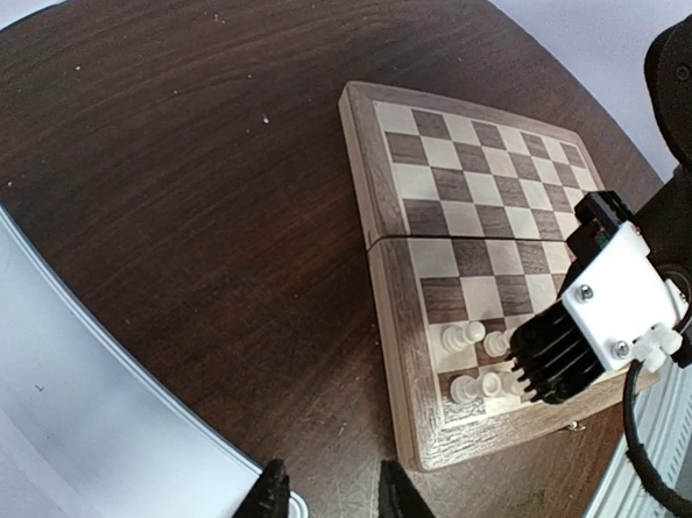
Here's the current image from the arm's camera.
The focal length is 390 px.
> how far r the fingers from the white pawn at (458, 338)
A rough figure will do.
Estimated at 15 centimetres.
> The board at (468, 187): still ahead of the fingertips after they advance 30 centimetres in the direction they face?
nope
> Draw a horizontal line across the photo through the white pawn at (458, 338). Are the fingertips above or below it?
The fingertips appear below the white pawn at (458, 338) in the photo.
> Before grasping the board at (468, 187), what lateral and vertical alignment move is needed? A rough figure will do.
10 centimetres right and 3 centimetres up, then it's aligned.
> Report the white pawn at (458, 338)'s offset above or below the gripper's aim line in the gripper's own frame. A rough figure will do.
The gripper's vertical error to the white pawn at (458, 338), expressed in its own frame, is 4 centimetres down.
